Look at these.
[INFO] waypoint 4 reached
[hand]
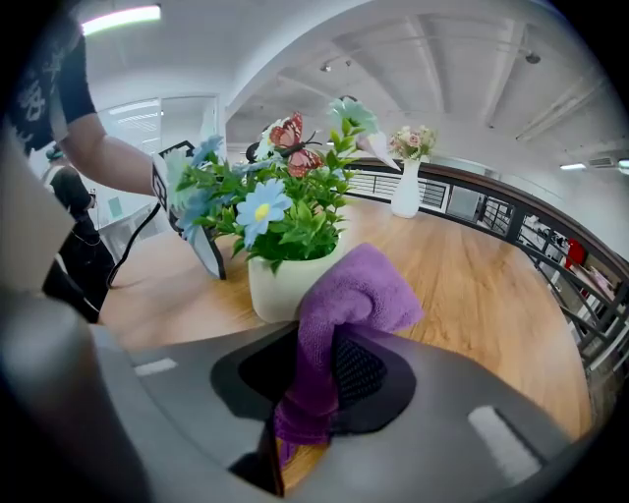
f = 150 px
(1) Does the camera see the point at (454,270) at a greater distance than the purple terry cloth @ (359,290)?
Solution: Yep
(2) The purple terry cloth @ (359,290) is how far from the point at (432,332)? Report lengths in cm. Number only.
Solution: 12.5
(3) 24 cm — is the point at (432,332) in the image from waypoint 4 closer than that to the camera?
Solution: Yep
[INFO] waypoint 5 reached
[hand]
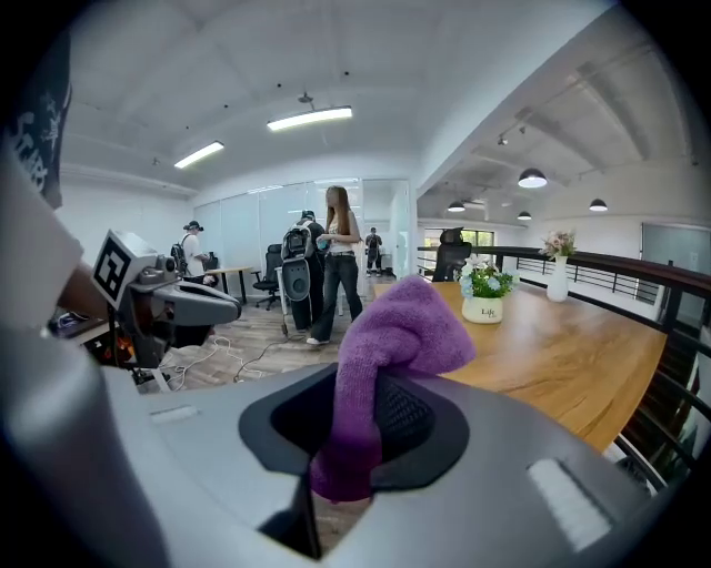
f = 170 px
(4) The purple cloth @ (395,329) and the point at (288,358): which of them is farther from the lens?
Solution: point at (288,358)
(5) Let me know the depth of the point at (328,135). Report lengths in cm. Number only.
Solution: 265.3
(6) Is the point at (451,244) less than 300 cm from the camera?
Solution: Yep
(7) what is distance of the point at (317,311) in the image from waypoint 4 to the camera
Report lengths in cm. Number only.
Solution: 9.3
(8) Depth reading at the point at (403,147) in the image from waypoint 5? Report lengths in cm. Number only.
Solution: 274.3
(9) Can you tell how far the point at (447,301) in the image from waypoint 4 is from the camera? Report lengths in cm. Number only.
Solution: 16.3
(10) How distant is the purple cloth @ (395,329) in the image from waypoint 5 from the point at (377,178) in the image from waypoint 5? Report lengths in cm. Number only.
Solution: 356.1
